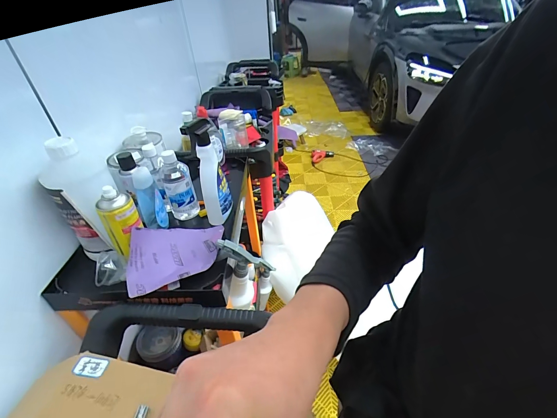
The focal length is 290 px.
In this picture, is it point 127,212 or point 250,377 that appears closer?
point 250,377

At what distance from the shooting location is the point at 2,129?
53.3 cm

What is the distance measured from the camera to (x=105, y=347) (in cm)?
51.2

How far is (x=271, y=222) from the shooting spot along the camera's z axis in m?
1.305

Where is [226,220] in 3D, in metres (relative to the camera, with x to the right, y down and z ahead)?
(-0.132, 0.029, 0.731)

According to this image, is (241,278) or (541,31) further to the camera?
(241,278)

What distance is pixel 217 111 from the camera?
4.381 feet

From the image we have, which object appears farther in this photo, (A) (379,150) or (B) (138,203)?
(A) (379,150)

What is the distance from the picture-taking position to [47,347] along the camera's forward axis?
0.588 m

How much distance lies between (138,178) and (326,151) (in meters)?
2.362

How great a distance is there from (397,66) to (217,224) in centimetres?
240.4

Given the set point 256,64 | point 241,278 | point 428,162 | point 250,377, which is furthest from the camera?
point 256,64

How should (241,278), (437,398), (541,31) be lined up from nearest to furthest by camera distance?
1. (541,31)
2. (437,398)
3. (241,278)

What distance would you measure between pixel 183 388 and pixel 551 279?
0.259m

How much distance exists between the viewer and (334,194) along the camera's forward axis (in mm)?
2488

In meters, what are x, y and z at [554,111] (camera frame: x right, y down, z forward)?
(0.202, -0.072, 0.212)

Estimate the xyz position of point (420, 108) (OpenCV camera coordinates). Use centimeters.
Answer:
(118.1, -83.5, 240.7)

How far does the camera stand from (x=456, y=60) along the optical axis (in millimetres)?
2248

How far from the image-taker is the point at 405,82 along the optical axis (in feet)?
7.511

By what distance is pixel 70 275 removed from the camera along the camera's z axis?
0.591 m

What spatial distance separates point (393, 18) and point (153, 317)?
2.801 meters

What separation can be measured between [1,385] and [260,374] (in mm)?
664

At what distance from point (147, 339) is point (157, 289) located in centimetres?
39.9
